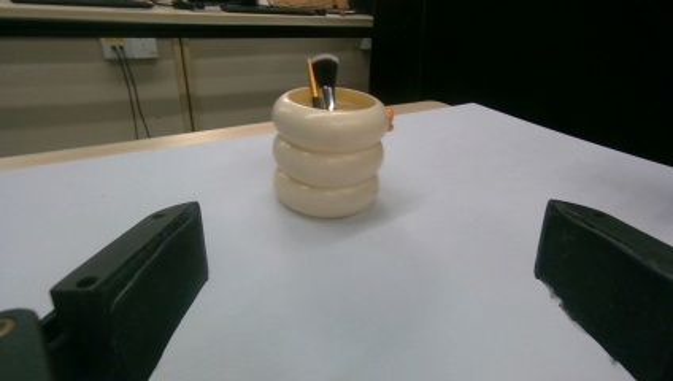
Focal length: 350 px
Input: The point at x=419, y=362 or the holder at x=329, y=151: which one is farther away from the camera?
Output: The holder at x=329, y=151 is deeper.
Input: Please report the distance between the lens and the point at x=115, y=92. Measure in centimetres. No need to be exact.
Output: Somewhere near 126 centimetres.
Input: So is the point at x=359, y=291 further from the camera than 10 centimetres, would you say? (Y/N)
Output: Y
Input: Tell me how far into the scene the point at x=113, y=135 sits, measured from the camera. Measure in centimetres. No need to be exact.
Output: Around 131 centimetres.
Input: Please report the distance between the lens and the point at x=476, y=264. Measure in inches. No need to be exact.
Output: 11 inches.
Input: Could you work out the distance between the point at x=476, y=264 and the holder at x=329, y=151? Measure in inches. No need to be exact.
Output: About 6 inches apart.
